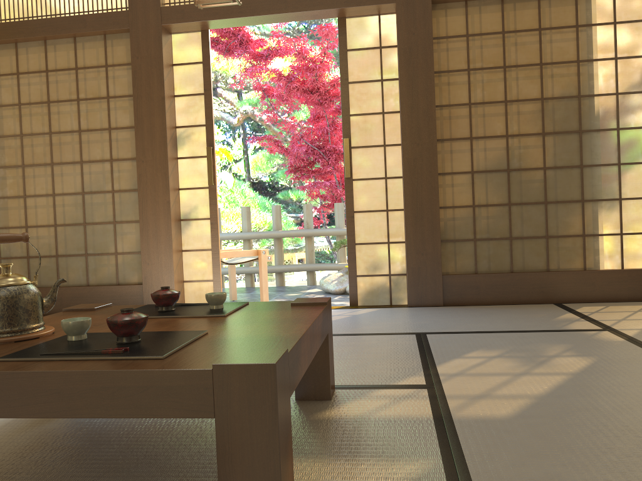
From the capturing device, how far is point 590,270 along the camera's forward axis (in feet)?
13.1

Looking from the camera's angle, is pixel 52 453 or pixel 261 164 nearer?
pixel 52 453

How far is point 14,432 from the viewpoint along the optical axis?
1.78 meters

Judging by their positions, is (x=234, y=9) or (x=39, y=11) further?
(x=39, y=11)

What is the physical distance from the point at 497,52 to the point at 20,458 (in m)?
3.83

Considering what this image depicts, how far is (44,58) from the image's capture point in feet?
14.7

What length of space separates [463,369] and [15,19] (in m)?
4.45

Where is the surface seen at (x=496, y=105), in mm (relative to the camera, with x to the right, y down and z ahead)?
(1280, -987, 4061)

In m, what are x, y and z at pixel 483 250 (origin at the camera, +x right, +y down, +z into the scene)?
(1.20, 0.08, 4.10)

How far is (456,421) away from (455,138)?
2.78m

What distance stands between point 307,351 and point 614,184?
3353mm

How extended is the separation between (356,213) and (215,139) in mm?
6605

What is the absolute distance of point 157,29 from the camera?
4270 millimetres

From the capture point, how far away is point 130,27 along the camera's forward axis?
14.1 ft

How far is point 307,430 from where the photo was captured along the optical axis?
168 cm

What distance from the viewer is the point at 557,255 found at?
159 inches

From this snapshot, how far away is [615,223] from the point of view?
398cm

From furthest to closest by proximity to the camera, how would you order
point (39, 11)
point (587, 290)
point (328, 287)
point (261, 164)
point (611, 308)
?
point (261, 164) → point (328, 287) → point (39, 11) → point (587, 290) → point (611, 308)

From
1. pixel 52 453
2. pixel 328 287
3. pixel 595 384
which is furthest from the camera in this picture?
pixel 328 287

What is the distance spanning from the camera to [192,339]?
1389 mm

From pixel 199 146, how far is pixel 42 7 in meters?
1.69

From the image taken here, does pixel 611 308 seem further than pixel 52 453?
Yes

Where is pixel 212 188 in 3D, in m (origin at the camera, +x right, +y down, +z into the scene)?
(-0.87, -0.42, 4.45)
